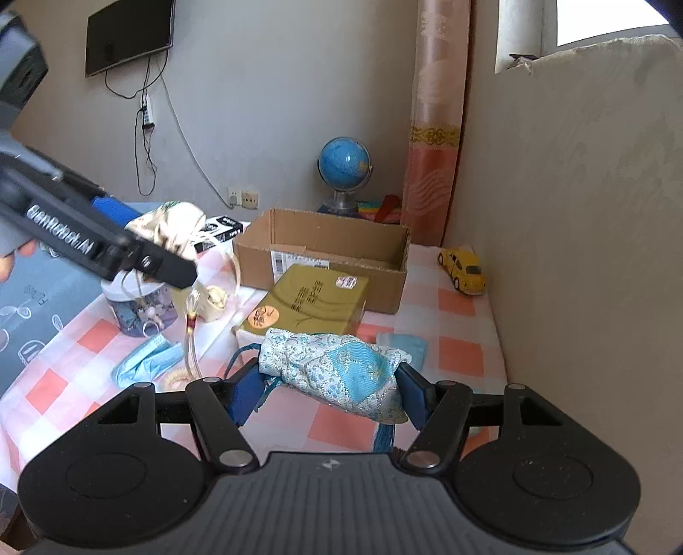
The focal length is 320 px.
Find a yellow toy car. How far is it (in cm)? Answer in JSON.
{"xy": [461, 264], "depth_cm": 45.5}
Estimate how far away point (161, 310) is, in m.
0.352
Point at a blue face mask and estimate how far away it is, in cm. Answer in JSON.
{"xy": [155, 357], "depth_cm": 27.5}
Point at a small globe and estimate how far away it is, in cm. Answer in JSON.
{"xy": [345, 166], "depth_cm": 110.9}
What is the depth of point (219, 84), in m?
1.184
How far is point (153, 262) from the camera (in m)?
0.142
